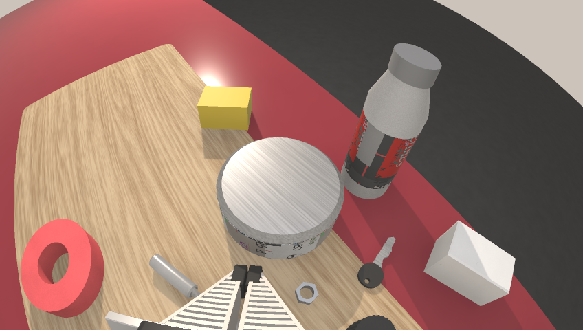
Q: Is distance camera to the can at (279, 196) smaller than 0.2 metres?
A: yep
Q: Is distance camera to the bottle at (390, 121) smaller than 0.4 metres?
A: yep
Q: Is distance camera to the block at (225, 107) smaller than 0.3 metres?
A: yep
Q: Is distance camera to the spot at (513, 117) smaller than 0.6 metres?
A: nope
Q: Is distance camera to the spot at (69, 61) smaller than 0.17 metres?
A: nope
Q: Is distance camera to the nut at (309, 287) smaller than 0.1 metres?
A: nope
